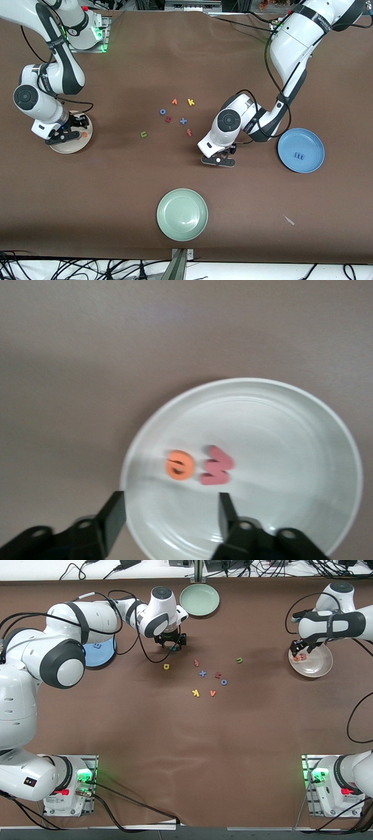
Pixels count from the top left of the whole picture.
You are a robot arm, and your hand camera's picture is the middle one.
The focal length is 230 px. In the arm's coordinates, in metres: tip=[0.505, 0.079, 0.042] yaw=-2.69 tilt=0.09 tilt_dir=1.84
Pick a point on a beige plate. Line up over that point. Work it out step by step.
Beige plate: pixel (326, 455)
Spot straight below the gripper: (176, 478)
Error right in the image ≈ 0.129 m
Error up in the image ≈ 0.023 m
Image right, in the arm's axes = (cos(yaw), sin(yaw)) = (cos(-2.69), sin(-2.69)) = (-0.900, -0.436)
Image up, in the arm's axes = (-sin(yaw), cos(yaw)) = (0.436, -0.900)
Move = error right × image right + error up × image up = 0.129 × (-0.900, -0.436) + 0.023 × (0.436, -0.900) = (-0.106, -0.077) m
New position = tip + move = (0.505, 0.079) + (-0.106, -0.077) = (0.399, 0.002) m
Distance to move = √((-0.106)² + (-0.077)²) = 0.131 m
Lined up already (within 0.02 m)? 0.131 ≥ 0.02, so no
